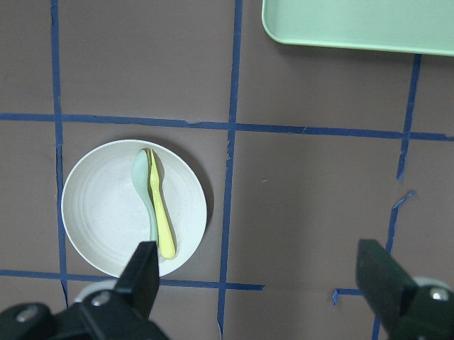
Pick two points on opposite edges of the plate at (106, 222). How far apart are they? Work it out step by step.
Real size ≈ 19.8 cm
Opposite edges: (62, 209), (206, 206)
Size in pixels = √((206 - 62)² + (209 - 206)²) = 144 px
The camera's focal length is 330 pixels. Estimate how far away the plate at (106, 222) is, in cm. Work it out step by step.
Distance = focal length · real size / size in pixels = 330 · 19.8 / 144 = 45.4 cm
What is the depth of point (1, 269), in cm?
50.0
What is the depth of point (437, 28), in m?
0.43
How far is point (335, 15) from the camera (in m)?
0.42
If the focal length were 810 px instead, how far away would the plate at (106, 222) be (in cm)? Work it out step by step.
Distance = focal length · real size / size in pixels = 810 · 19.8 / 144 = 111.4 cm
